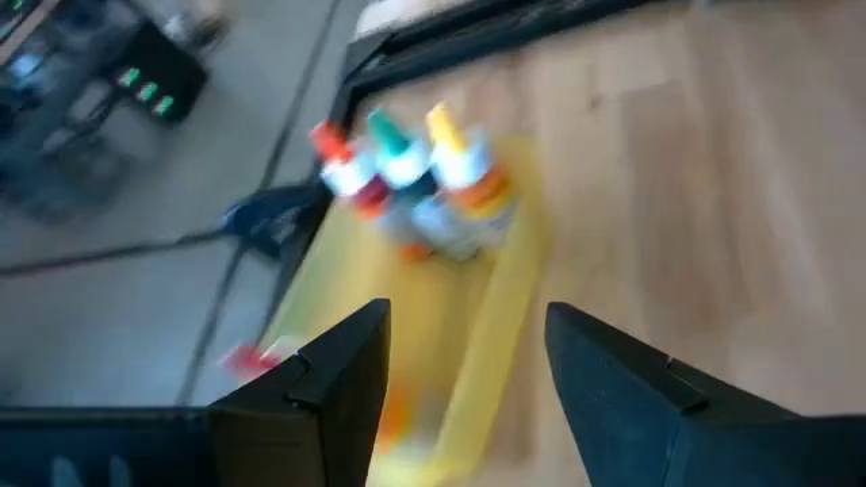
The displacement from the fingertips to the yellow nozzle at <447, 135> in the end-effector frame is 5 millimetres to the left, 35 millimetres up and 113 millimetres forward.
